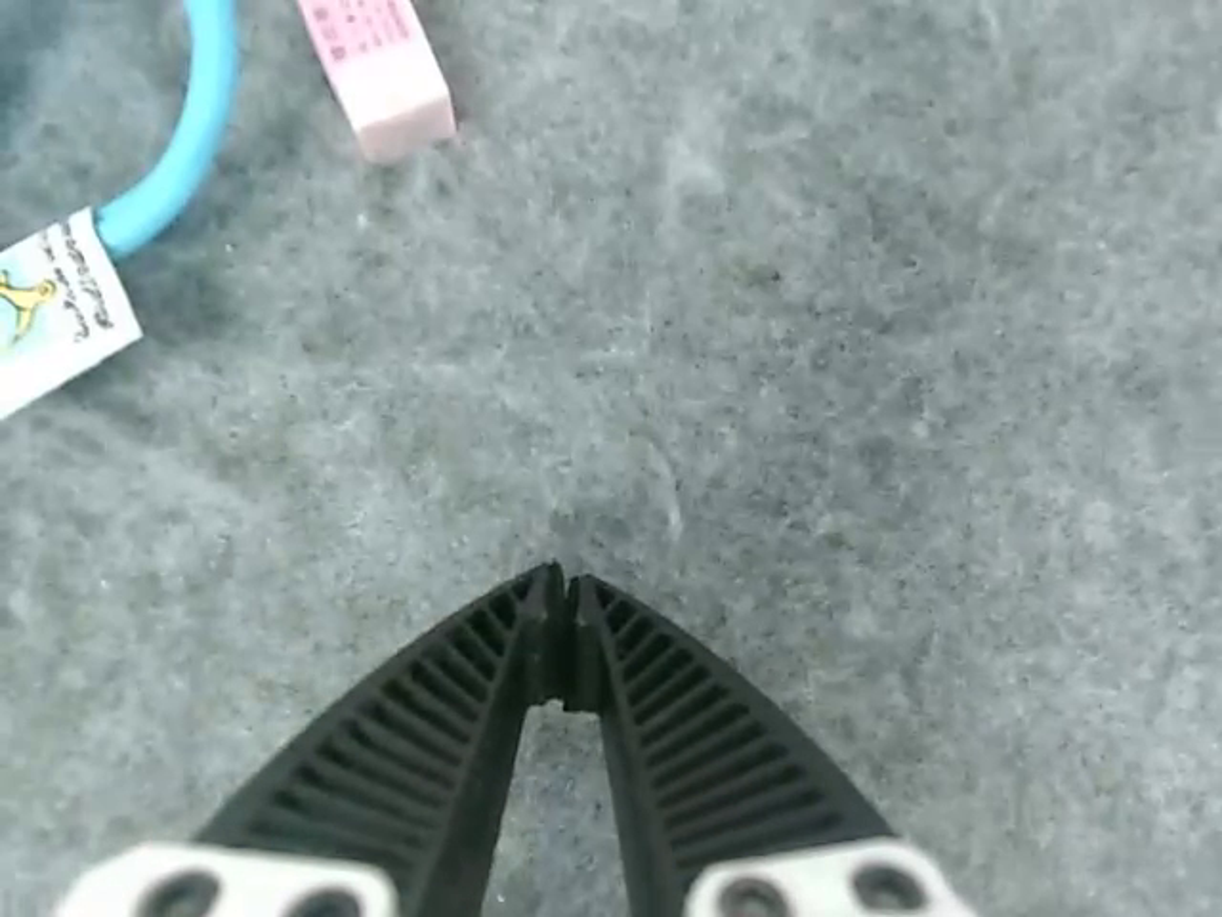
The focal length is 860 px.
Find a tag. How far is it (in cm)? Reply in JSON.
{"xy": [56, 306], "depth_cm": 12.2}
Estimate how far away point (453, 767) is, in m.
0.090
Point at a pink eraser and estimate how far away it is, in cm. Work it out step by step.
Location: (375, 67)
Opposite edges: (331, 87), (429, 45)
Size in the image = sqrt((429 - 331)^2 + (87 - 45)^2) = 107 px
True size ≈ 1.6 cm
Distance = focal length * true size / size in the image = 860 * 1.6 / 107 = 12.9 cm
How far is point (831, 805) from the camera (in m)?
0.084
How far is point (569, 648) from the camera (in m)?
0.121
